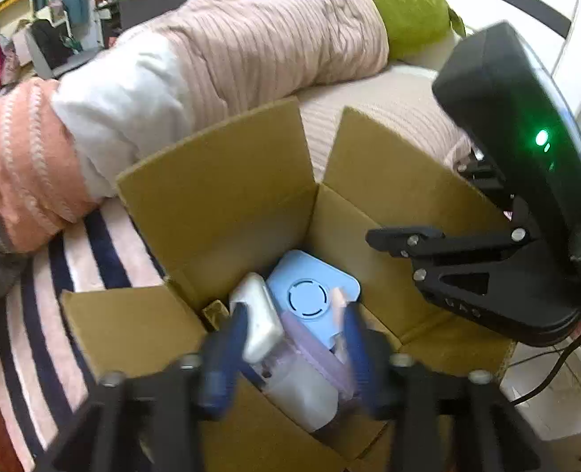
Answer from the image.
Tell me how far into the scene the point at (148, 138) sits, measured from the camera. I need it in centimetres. About 26.5 centimetres from the camera.
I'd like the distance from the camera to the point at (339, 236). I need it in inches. Maybe 9.2 inches.
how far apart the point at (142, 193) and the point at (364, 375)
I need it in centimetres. Roughly 13.9 centimetres in a straight line.
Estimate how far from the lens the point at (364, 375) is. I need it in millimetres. The point at (364, 375) sits about 78 millimetres away.
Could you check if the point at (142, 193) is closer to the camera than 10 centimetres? no
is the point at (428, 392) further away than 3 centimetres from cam yes
